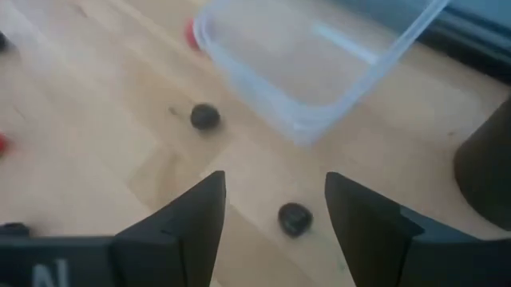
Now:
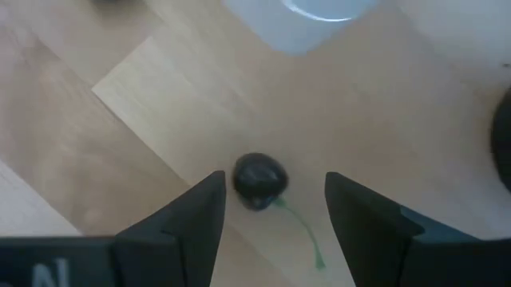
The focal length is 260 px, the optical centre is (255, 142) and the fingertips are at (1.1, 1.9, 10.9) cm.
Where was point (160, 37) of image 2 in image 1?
[235, 144]
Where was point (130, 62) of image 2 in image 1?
[219, 159]
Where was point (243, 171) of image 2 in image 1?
[284, 213]
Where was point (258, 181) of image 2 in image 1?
[294, 217]
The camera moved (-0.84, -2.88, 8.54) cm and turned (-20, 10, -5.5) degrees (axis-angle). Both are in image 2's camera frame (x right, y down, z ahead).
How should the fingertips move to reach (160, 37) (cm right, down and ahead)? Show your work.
Match in image 1: (235, 144)
Lens distortion: small
Corrected for the turn = (235, 144) rotated by (20, -10, 5.5) degrees = (190, 44)
Parallax in x = 190 - 160 = 30 px
Pixels from centre = 190 - 255 = -65 px
Depth = (focal length × move right - pixels from centre × move ahead) / parallax = (260 × (-0.84) - (-65) × 8.54) / 30 = (-218.4 - (-555.1)) / 30 = 336.7 / 30 = 11.2 cm
Right of the camera = (x - centre x) × depth / focal length = (160 - 255) × 11.2 / 260 = -4.1 cm
Down from the camera = (y - centre y) × depth / focal length = (37 - 142) × 11.2 / 260 = -4.5 cm
Offset = (right, down, depth) - fingertips = (-4.1, -4.5, 11.2) - (1.1, 1.9, 10.9) = (-5.2, -6.4, 0.3) cm
Would closing now pinch that exact spot? no
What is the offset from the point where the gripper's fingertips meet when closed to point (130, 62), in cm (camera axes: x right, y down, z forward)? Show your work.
Match in image 1: (219, 159)
Lens distortion: small
Corrected for the turn = (219, 159) rotated by (20, -10, 5.5) degrees = (171, 59)
Parallax in x = 171 - 130 = 41 px
Pixels from centre = 171 - 255 = -84 px
Depth = (focal length × move right - pixels from centre × move ahead) / parallax = (260 × (-0.84) - (-84) × 8.54) / 41 = (-218.4 - (-717.36)) / 41 = 498.96 / 41 = 12.2 cm
Right of the camera = (x - centre x) × depth / focal length = (130 - 255) × 12.2 / 260 = -5.9 cm
Down from the camera = (y - centre y) × depth / focal length = (62 - 142) × 12.2 / 260 = -3.8 cm
Offset = (right, down, depth) - fingertips = (-5.9, -3.8, 12.2) - (1.1, 1.9, 10.9) = (-7.0, -5.7, 1.3) cm
Would closing now pinch that exact spot? no
